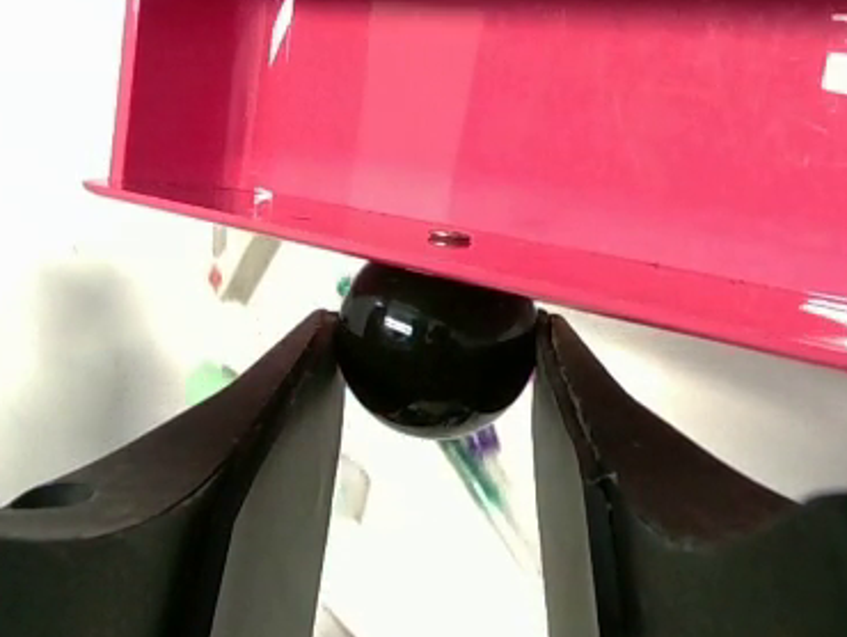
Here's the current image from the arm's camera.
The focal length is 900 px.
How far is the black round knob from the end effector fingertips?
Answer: The separation between the fingertips and the black round knob measures 2.2 centimeters.
